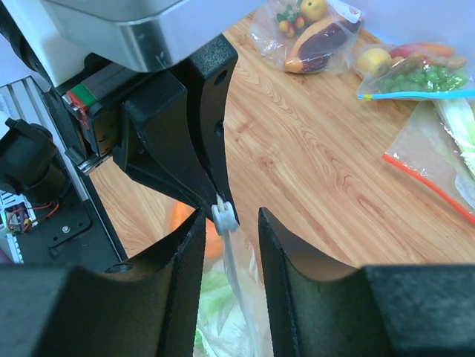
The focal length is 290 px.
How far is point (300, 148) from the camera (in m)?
0.525
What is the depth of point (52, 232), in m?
0.441
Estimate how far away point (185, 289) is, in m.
0.094
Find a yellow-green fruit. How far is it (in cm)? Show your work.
Pixel: (312, 10)
Edges: (299, 12), (326, 12)
Apparent size = 326 - 299 = 27 px
True size ~ 6.2 cm
Depth = focal length * true size / apparent size = 290 * 6.2 / 27 = 66.6 cm
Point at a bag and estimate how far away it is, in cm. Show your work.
Pixel: (307, 36)
Edges: (251, 36), (357, 36)
Apparent size = 357 - 251 = 106 px
True size ~ 24.8 cm
Depth = focal length * true size / apparent size = 290 * 24.8 / 106 = 67.8 cm
